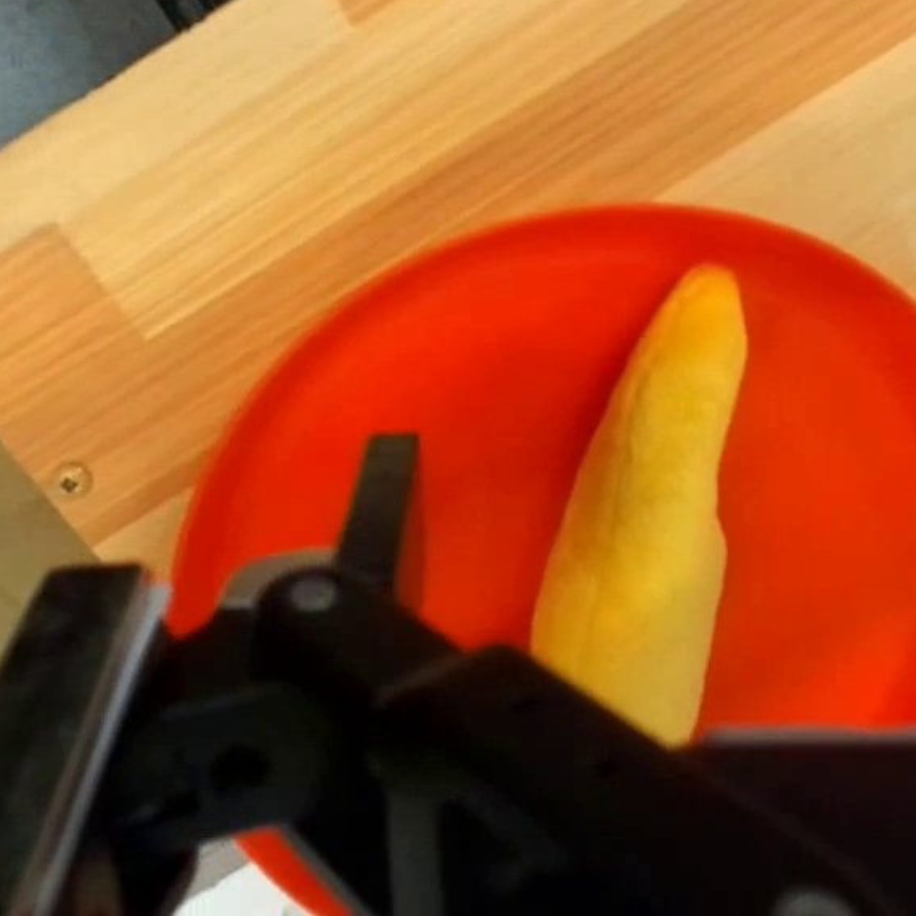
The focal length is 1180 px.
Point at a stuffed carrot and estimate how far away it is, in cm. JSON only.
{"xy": [653, 498], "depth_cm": 23.4}
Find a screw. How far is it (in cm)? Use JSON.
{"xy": [71, 482], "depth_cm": 24.5}
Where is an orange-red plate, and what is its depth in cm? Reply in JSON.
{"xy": [870, 531], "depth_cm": 27.2}
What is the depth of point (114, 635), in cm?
10.1
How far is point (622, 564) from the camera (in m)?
0.23
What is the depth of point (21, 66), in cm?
76.6
